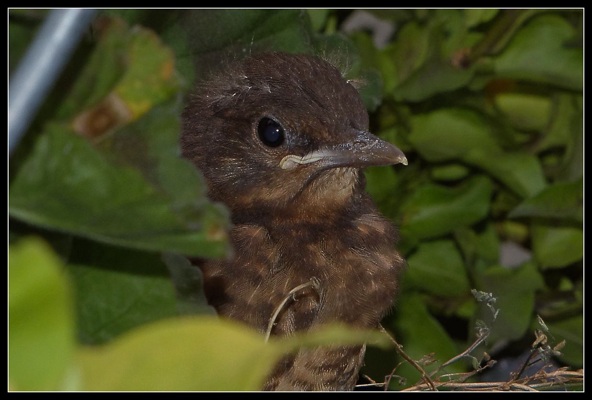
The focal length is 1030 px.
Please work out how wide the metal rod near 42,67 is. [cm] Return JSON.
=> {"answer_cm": 0.8}
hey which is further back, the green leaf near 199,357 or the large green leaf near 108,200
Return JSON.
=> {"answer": "large green leaf"}
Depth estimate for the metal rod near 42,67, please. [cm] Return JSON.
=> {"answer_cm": 20.4}
